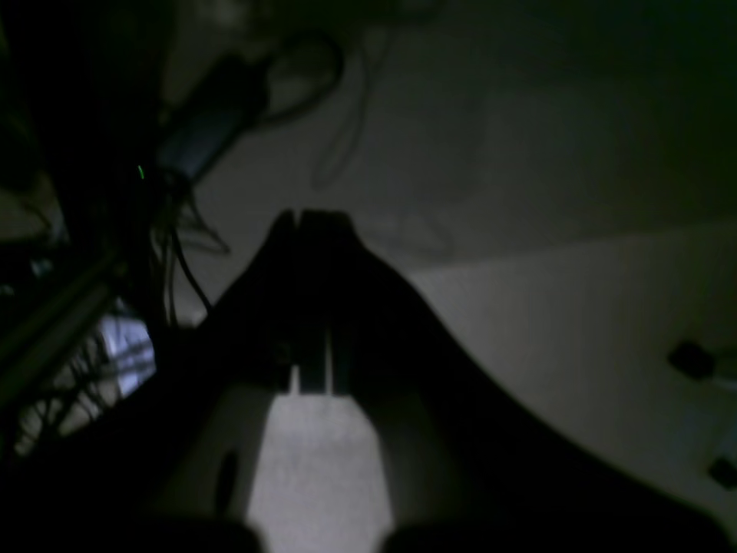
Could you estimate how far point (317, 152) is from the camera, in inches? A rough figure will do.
24 in from the camera.

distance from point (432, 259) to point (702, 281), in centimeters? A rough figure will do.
That's roughly 58 cm.

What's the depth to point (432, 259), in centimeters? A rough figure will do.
Estimated at 72 cm.

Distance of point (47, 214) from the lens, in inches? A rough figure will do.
Roughly 22 in from the viewpoint.

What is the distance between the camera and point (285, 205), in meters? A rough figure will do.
Around 0.63 m.

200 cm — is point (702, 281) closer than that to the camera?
yep

